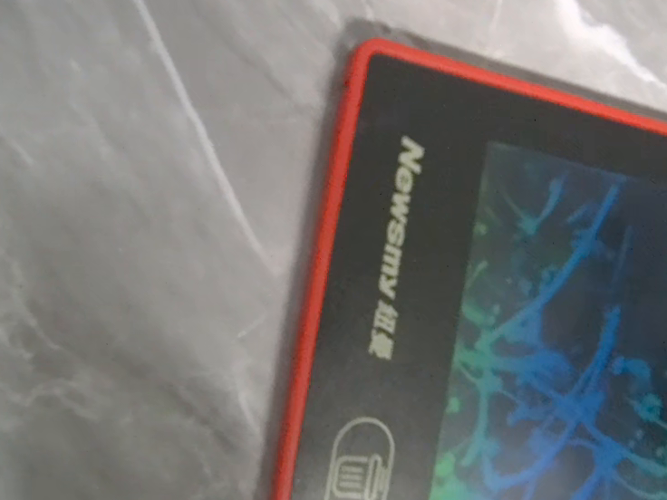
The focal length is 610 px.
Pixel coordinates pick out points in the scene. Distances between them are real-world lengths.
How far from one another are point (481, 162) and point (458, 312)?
0.027 metres

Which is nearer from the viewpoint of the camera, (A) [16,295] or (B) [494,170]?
(A) [16,295]

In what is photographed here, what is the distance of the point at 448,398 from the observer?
0.382 feet

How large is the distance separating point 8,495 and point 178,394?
0.030m

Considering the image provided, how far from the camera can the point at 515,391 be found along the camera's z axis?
121 mm

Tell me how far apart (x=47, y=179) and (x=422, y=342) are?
70 millimetres

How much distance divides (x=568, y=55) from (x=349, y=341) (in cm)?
6.9

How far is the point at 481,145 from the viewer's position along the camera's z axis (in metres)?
0.116

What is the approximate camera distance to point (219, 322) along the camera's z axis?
105 millimetres

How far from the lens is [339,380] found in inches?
4.32

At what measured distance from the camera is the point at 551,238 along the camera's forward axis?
122 millimetres

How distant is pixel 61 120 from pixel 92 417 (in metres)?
0.046

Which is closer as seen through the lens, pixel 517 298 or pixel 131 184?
pixel 131 184

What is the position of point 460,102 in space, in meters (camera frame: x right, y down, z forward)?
(0.023, -0.025, 0.114)

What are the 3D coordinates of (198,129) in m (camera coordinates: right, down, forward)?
(-0.023, -0.019, 0.102)

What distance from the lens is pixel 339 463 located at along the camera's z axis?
0.361ft

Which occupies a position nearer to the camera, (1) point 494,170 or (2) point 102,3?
(2) point 102,3

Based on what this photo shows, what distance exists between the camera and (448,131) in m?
0.114

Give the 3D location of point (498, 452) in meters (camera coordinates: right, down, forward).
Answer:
(0.032, 0.037, 0.120)

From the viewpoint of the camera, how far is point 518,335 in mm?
120
